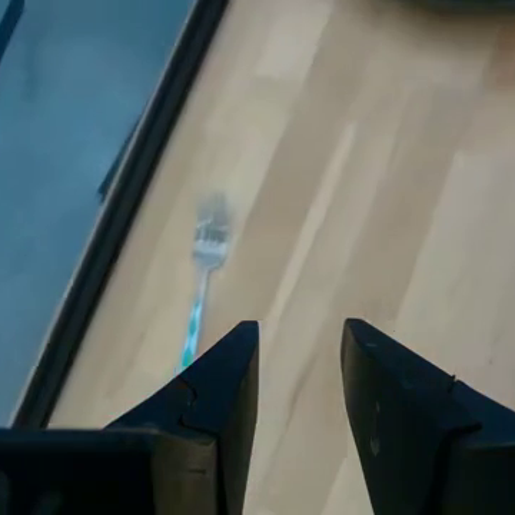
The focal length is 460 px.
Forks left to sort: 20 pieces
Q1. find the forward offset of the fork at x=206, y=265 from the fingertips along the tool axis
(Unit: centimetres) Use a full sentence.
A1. The approach-axis offset between the TCP and the fork at x=206, y=265 is 27.2 cm.

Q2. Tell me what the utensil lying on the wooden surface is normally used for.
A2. It is normally used for picking up and eating food.

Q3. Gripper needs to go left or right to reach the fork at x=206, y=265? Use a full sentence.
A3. From the hand's current position, the fork at x=206, y=265 is to the left.

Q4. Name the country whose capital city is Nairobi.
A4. Kenya

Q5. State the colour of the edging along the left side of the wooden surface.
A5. The edging is black.

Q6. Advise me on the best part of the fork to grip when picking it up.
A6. By the handle, away from the tines.

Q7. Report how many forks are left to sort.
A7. 20 pieces

